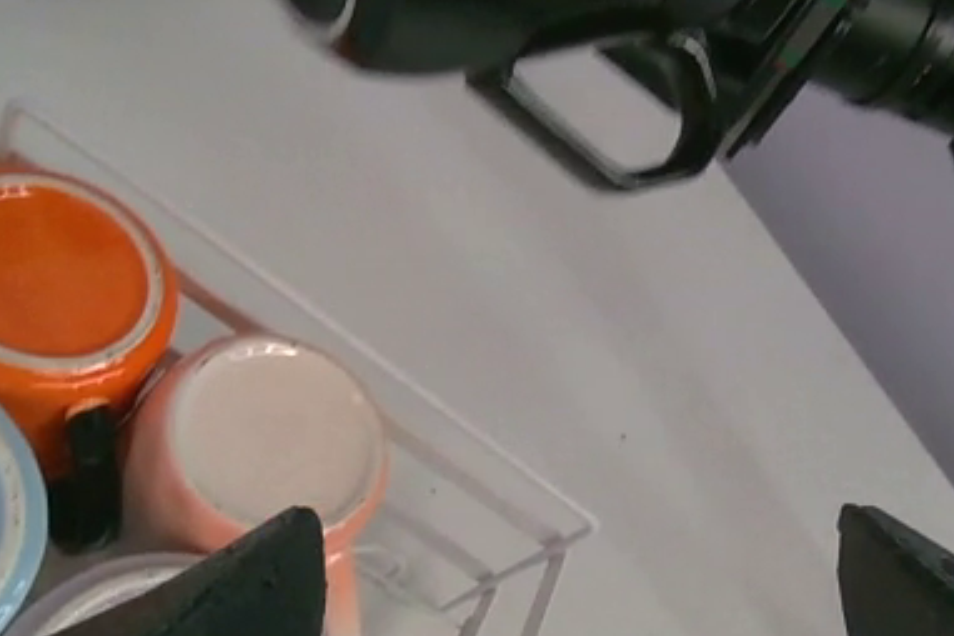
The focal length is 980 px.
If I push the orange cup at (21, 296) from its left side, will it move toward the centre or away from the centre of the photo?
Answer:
Toward the centre
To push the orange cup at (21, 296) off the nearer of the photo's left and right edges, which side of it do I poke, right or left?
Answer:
Right
